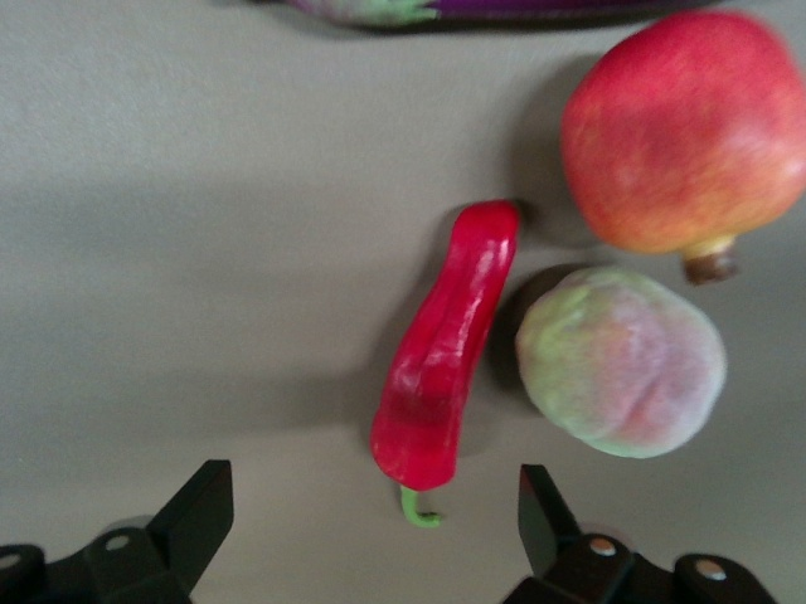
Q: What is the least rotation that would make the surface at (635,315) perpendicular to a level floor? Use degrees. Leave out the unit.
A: 39
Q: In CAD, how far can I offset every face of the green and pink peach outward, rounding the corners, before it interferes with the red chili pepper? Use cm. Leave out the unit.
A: 1.1
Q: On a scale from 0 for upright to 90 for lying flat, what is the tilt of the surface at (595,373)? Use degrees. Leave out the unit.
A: 57
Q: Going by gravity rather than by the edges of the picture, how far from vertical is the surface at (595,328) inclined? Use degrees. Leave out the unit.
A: 36
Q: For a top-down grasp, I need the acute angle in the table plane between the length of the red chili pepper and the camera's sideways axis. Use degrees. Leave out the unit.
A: 81
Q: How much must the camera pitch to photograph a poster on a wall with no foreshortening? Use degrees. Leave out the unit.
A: 70
